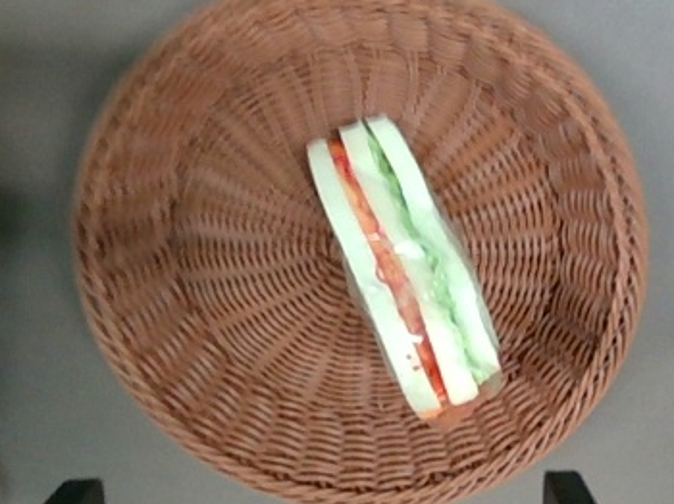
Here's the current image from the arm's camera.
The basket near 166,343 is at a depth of 436 millimetres.
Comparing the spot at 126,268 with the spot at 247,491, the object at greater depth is the spot at 247,491.
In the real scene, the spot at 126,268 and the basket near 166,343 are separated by 50 millimetres, point to point.
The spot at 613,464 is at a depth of 464 millimetres.
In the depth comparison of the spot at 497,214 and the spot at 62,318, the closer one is the spot at 497,214.
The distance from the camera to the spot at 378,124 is 374 millimetres.
